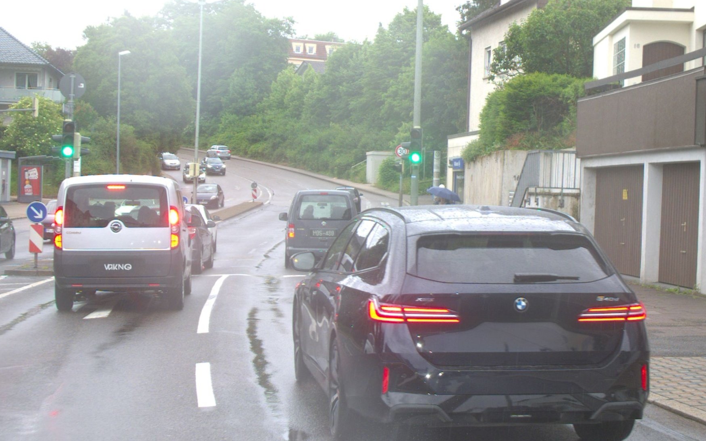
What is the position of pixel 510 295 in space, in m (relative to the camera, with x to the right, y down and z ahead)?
(0.85, 0.40, 7.44)

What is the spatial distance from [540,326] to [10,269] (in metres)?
21.4

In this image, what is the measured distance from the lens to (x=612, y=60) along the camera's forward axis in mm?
37255

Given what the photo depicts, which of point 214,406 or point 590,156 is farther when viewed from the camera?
point 590,156

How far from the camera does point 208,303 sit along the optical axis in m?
20.1

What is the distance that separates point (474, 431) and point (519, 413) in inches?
11.8

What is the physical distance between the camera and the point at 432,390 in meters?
7.35

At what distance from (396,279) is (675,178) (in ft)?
60.5

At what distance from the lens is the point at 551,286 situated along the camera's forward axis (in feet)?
24.4

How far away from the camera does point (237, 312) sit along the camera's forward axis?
18715 millimetres

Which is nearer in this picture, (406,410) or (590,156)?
(406,410)

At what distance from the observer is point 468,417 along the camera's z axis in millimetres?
7410

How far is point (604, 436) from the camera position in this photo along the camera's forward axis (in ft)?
25.0

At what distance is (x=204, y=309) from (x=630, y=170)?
12.2 metres

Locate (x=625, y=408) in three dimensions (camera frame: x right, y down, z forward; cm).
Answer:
(148, 101, 752)

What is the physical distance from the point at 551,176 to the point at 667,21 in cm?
496

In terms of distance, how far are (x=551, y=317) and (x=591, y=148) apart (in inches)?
891

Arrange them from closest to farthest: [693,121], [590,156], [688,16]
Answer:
[693,121] → [590,156] → [688,16]

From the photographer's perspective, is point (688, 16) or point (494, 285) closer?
point (494, 285)

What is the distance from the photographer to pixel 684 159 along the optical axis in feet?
77.9

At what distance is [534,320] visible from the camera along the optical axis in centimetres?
740

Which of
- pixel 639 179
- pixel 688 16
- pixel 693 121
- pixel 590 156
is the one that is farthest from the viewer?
pixel 688 16

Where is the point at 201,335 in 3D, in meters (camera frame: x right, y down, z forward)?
(-1.71, 1.29, 15.57)
